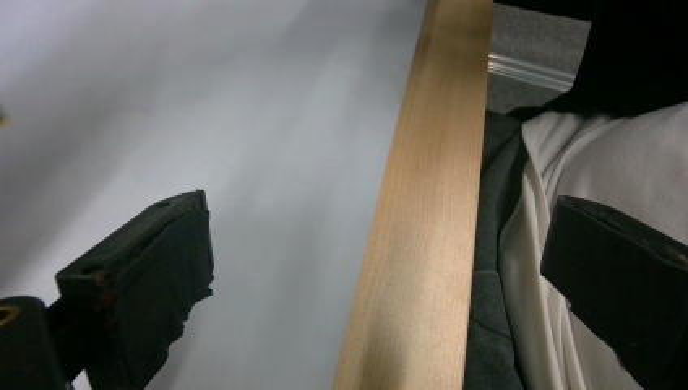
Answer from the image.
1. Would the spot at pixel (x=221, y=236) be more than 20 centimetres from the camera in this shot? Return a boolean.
false
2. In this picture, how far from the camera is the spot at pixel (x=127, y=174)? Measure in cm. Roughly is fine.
18 centimetres
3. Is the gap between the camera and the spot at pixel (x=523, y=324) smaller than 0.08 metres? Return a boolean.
false
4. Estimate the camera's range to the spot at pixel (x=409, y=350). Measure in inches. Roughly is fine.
6 inches
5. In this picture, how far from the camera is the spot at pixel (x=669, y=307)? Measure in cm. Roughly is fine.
6 centimetres
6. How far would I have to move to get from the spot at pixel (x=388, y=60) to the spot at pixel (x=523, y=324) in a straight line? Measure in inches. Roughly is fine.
7 inches
